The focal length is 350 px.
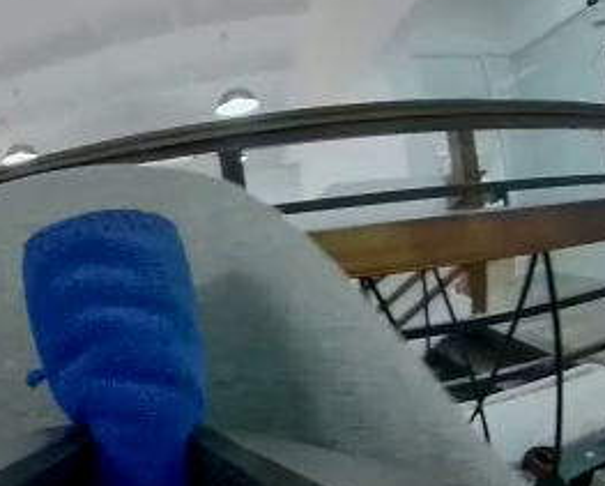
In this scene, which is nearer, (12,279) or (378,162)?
(12,279)

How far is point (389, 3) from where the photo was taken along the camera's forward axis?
267.2 centimetres

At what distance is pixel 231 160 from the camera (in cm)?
84.3

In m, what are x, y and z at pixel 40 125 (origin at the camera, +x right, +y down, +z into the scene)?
(-4.133, -2.099, 4.484)

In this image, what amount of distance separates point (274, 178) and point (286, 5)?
345.1 cm

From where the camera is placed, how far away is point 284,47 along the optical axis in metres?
4.889

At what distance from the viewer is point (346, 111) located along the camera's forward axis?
0.880 metres

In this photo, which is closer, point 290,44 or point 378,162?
point 378,162

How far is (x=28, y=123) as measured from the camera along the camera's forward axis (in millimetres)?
4298

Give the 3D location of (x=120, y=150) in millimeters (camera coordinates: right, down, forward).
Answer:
(-423, -235, 756)

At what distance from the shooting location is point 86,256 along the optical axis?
87 millimetres

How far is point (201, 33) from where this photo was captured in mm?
4103

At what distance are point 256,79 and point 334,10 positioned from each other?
2.150m

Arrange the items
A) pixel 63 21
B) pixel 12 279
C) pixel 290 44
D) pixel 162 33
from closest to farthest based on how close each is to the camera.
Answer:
pixel 12 279 → pixel 63 21 → pixel 162 33 → pixel 290 44

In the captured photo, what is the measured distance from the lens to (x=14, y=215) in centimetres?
14.0

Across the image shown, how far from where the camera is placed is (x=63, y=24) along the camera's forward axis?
3.011 meters

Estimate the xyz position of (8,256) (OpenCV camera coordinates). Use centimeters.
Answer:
(-14.5, 0.6, 13.2)

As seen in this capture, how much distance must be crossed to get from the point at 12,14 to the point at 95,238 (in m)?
4.535

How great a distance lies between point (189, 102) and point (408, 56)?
139.76 inches

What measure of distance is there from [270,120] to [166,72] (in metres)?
4.724

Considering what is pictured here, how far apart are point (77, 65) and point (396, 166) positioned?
4.148 meters

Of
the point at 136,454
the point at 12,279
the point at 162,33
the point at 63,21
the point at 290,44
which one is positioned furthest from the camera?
the point at 290,44
